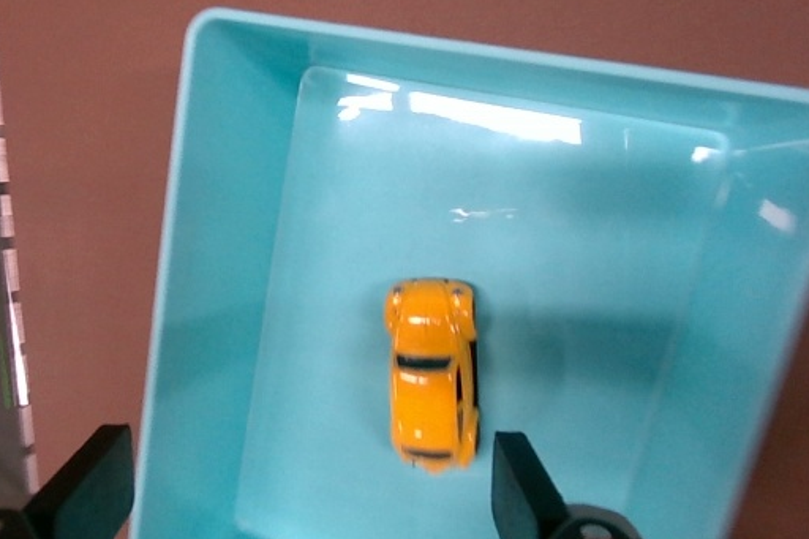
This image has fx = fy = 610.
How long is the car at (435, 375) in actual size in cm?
10.1

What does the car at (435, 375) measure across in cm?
4.5

